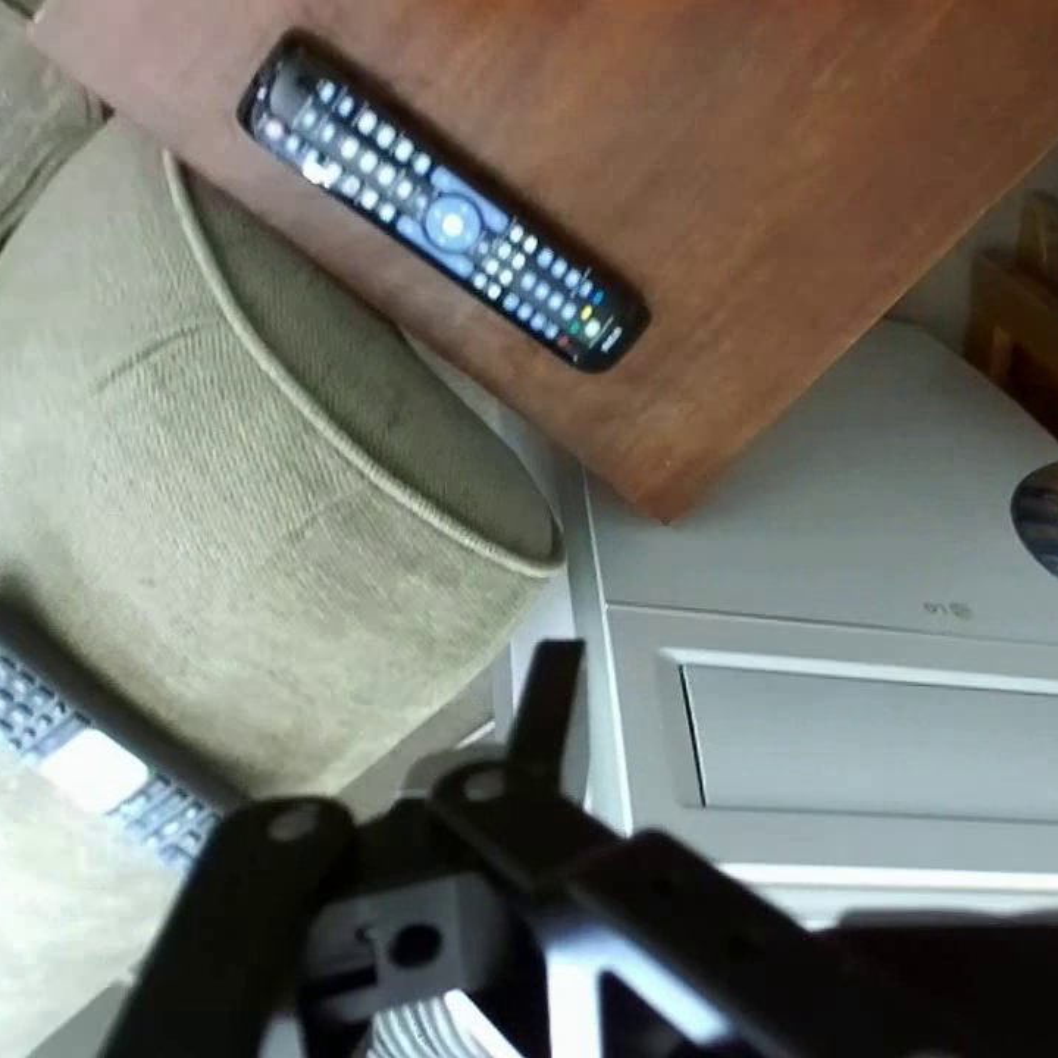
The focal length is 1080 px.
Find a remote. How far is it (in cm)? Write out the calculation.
Location: (322, 115)
Opposite edges: (258, 72), (630, 343)
Size in pixels = √((630 − 258)² + (343 − 72)²) = 460 px
True size ≈ 20.9 cm
Distance from the camera = focal length × true size ÷ size in pixels = 1080 × 20.9 ÷ 460 = 49.1 cm
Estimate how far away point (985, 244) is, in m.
1.167
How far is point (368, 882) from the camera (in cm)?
10.8
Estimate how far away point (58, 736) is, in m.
0.475
